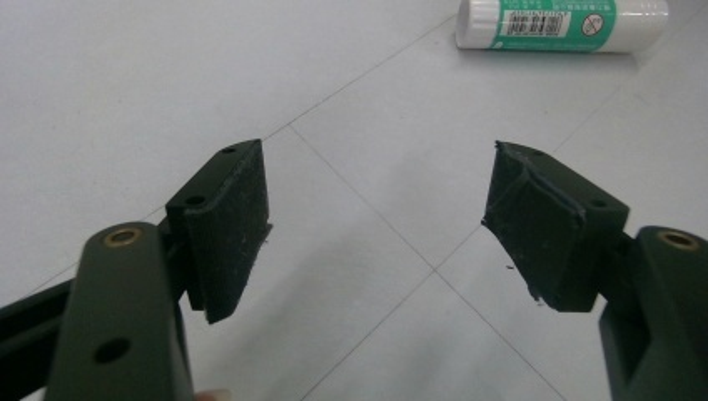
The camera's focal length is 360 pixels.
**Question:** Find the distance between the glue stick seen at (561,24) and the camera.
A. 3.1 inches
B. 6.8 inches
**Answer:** B. 6.8 inches

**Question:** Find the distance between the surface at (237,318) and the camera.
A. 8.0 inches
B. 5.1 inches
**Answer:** B. 5.1 inches

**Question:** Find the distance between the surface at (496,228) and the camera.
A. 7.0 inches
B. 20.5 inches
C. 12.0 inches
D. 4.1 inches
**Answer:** D. 4.1 inches

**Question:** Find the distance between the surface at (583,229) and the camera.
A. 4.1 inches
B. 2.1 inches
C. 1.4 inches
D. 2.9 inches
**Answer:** D. 2.9 inches

